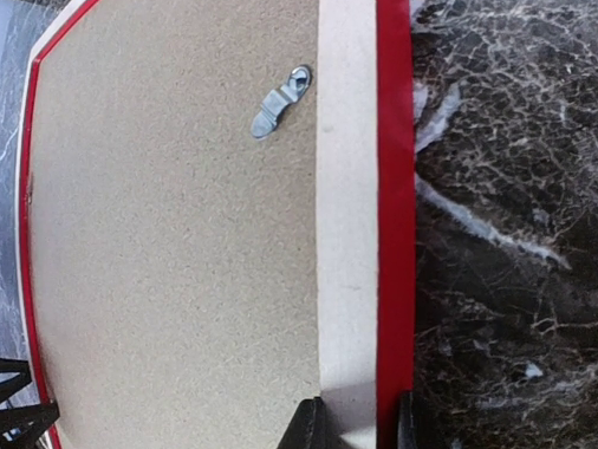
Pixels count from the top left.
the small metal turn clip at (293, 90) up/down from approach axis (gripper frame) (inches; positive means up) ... 2.8
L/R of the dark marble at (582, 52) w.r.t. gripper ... right
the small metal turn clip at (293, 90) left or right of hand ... left
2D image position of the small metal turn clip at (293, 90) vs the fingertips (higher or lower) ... higher
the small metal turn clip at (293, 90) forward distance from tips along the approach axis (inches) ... 2.1
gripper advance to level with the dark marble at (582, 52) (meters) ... 0.025
